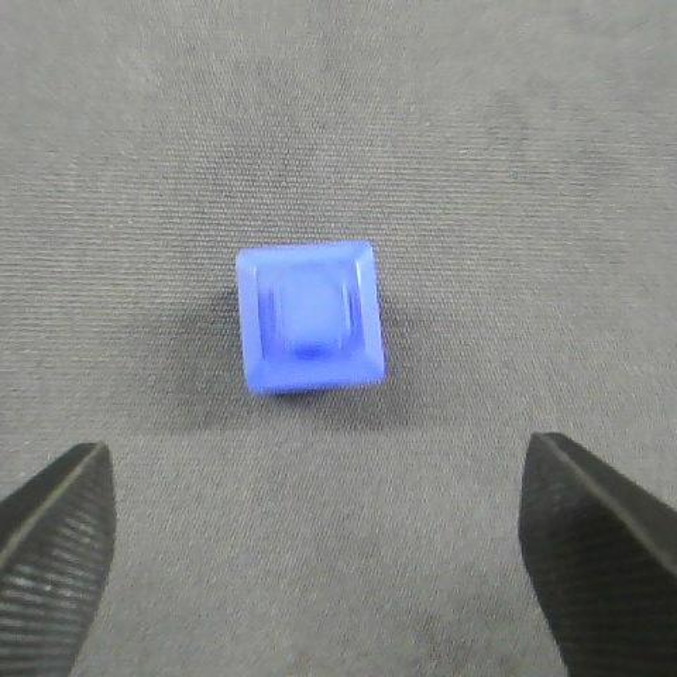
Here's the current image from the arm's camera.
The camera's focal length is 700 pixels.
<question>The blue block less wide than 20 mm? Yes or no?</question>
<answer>No.</answer>
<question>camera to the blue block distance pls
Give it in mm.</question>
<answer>211 mm.</answer>
